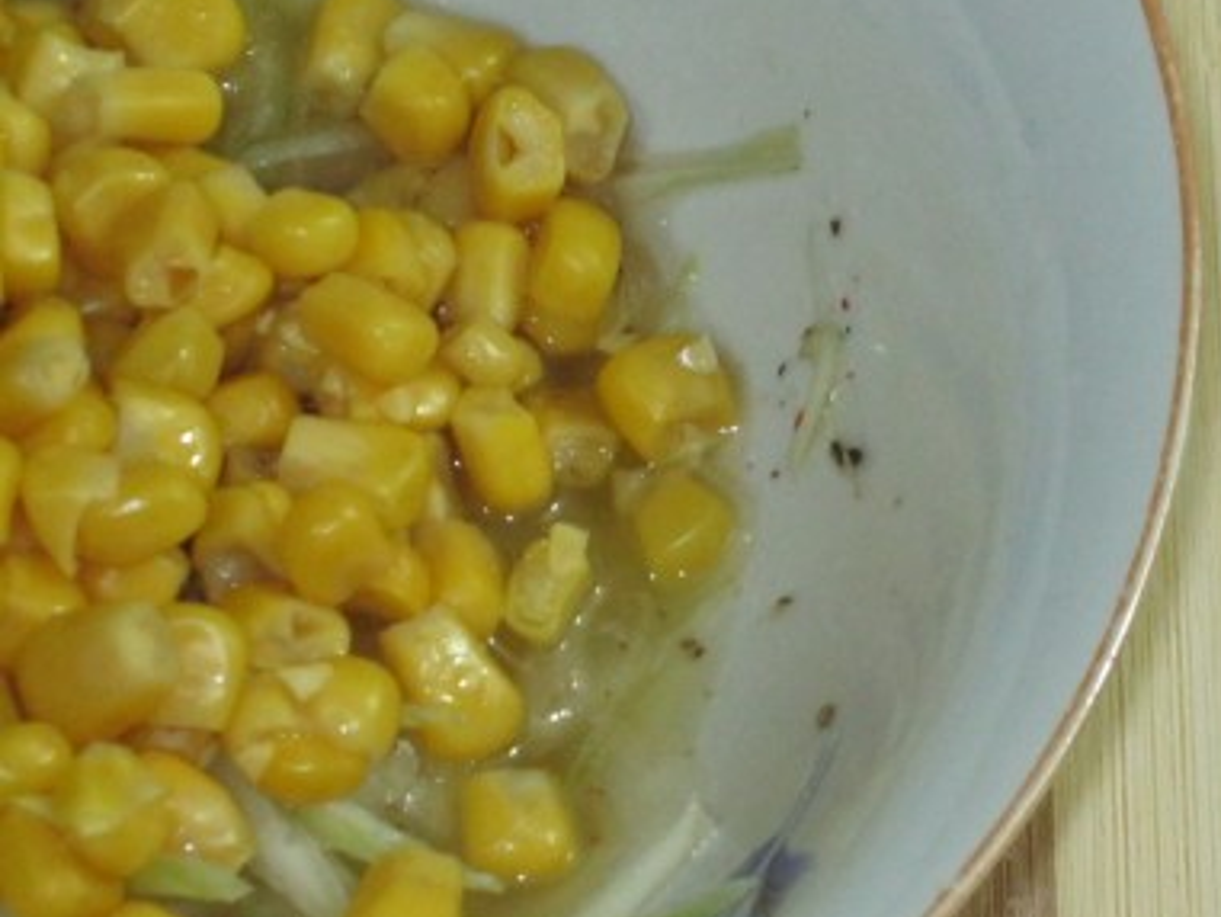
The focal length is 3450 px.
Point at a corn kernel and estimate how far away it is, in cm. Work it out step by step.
Position in the image: (139, 107)
Edge pixels: (52, 110), (222, 104)
Span in pixels = sqrt((222 - 52)**2 + (110 - 104)**2) = 170 px
Real span ~ 1.1 cm
Depth = focal length * real span / span in pixels = 3450 * 1.1 / 170 = 22.3 cm
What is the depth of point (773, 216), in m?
0.231
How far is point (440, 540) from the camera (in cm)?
22.6
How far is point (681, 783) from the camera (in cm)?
22.1
